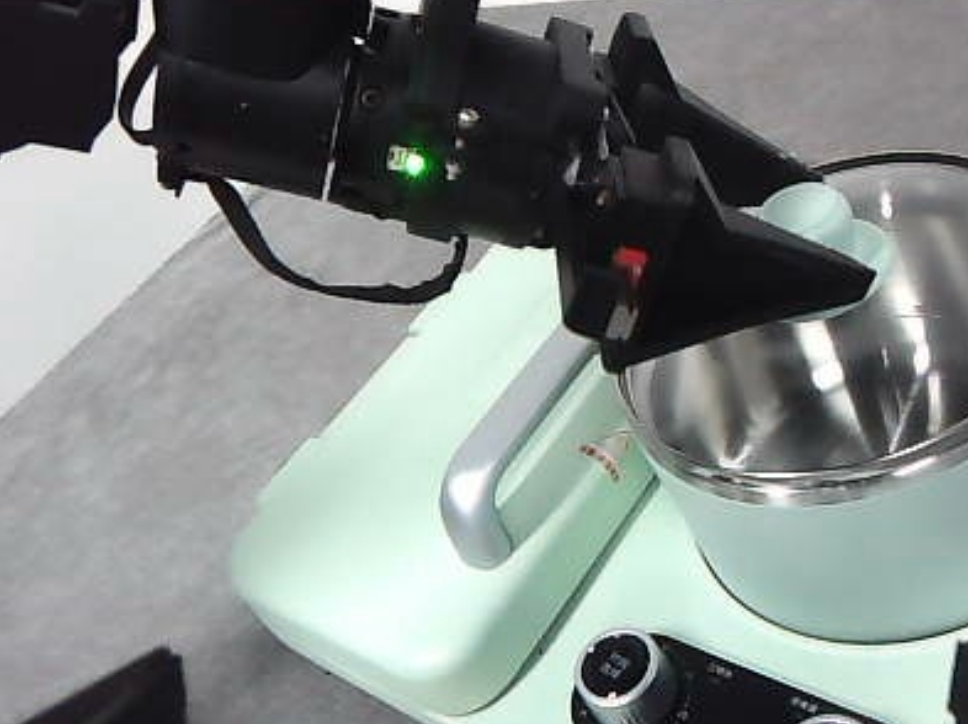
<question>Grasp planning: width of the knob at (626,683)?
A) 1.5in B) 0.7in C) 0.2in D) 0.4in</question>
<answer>A)</answer>
